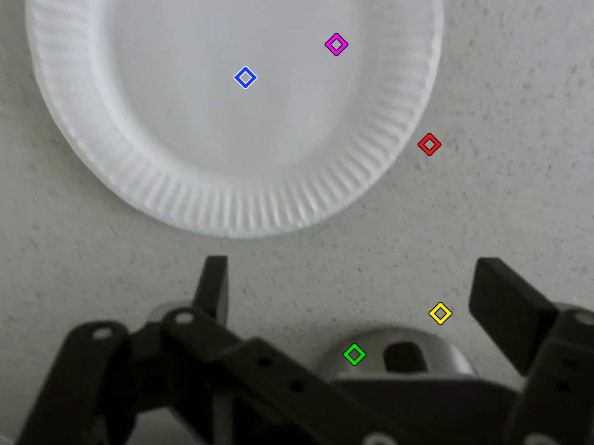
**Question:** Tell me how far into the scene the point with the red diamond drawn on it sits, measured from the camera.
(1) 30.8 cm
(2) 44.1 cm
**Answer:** 1

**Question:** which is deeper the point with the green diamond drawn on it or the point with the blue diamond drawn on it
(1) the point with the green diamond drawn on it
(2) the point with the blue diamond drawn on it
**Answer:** 1

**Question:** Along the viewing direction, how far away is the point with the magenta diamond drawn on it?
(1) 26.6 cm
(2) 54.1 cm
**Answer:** 1

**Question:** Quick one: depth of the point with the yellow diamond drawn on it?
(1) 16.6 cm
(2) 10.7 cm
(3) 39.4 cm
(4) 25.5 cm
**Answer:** 3

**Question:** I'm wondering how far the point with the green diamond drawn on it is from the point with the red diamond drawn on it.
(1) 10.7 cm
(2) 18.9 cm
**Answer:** 2

